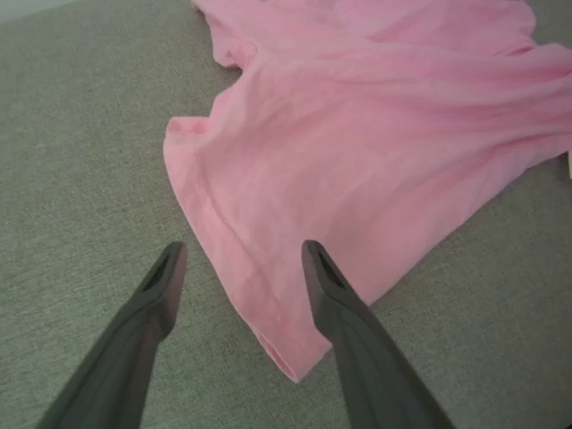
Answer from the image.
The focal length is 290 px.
depth from camera for the point at <174, 385>
Report lengths in millimetres. Roughly is fine. Tell me briefly.
149mm or so.

Next: depth of the point at <447, 256> minus depth of the point at <263, 312>. Report lengths in millimetres. Roughly is fine. Tell me briefly.
Something like 32mm.

Depth reading at the point at <513, 102> in millimetres? Roughly is fine. Tell me briefly.
Around 195mm.

How far does the camera sit from the point at <22, 59> in millimetres? Roughly is fine. Tell me briefly.
The camera is 202mm from the point at <22, 59>.

What is the distance between the camera and the point at <462, 296> in millimetres? Roughly is fine. Tell me briefly.
About 181mm from the camera.

